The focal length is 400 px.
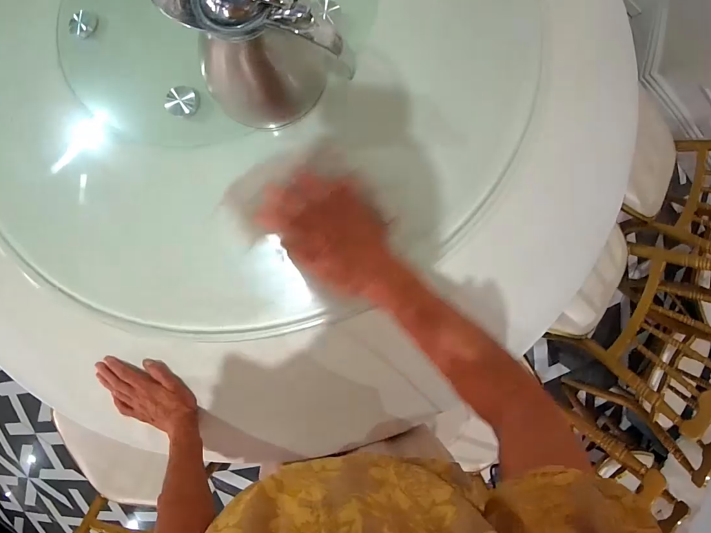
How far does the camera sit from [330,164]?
1.520ft

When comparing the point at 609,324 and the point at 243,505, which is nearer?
the point at 243,505

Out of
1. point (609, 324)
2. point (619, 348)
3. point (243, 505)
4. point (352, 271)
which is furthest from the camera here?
point (609, 324)

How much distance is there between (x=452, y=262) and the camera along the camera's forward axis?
1.849ft

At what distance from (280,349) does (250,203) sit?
213mm

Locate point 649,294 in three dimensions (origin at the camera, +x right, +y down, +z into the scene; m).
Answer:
(0.822, 0.084, 0.871)

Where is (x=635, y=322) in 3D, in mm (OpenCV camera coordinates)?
(766, 157, 869)

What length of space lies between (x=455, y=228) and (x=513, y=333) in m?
0.197

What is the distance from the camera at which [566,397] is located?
1.424m

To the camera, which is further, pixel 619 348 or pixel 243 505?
pixel 619 348

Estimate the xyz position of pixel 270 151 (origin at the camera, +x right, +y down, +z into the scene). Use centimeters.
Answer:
(-10.5, -14.5, 47.4)

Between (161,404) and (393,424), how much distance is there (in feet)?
1.167

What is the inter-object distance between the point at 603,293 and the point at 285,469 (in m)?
0.939

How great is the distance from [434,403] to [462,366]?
0.668 feet

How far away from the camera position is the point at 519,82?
519mm

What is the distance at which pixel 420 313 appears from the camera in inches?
16.57

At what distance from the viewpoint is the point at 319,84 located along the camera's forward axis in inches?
16.93

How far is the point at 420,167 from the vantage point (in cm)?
53.7

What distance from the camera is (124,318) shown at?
0.516 meters

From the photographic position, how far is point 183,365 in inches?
21.24

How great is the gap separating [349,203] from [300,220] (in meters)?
0.063

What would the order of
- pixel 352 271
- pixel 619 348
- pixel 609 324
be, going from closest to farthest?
pixel 352 271 → pixel 619 348 → pixel 609 324
